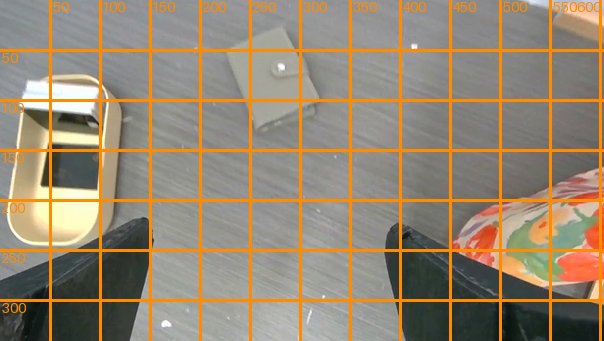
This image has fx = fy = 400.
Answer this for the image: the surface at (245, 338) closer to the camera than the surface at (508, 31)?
yep
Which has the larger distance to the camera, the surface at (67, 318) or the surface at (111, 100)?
the surface at (111, 100)
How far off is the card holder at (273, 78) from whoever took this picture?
461 millimetres
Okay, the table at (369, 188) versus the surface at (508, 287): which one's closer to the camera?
the surface at (508, 287)
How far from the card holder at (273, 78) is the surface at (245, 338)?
287 millimetres
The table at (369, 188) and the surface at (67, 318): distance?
381 millimetres
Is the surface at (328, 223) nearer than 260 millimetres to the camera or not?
nope
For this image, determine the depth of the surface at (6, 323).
66 millimetres
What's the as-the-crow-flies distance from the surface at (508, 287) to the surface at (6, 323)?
98 millimetres
